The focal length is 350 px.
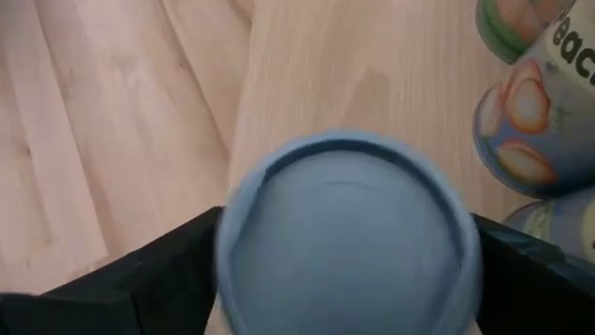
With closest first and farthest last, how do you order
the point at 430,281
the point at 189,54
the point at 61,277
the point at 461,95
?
the point at 430,281 → the point at 461,95 → the point at 61,277 → the point at 189,54

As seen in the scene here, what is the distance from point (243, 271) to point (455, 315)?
0.054 metres

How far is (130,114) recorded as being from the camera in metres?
0.364

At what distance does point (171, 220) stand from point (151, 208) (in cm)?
2.3

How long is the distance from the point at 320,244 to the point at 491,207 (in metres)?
0.114

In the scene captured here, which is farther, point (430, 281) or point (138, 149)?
point (138, 149)

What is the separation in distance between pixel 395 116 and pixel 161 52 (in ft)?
0.971

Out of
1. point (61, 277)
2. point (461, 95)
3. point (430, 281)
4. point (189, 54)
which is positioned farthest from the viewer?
point (189, 54)

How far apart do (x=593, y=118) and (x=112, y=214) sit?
1.175ft

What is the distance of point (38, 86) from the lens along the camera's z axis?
1.256ft

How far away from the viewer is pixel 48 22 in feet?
1.329

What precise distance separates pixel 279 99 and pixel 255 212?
0.107 metres

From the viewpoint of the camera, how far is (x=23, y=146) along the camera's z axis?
36.5cm

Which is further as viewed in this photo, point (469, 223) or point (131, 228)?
point (131, 228)

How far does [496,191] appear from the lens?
0.168 m

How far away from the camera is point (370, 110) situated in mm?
186

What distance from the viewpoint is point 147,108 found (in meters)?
0.364

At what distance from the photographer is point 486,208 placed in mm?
166

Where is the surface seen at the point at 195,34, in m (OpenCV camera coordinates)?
(-0.110, -0.145, 0.382)

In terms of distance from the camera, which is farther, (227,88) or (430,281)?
(227,88)

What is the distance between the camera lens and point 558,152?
12.8 centimetres

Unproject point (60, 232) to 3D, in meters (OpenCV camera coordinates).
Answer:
(-0.223, 0.061, 0.337)

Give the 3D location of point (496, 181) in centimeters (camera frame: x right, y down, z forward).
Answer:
(9.8, 0.7, 16.9)
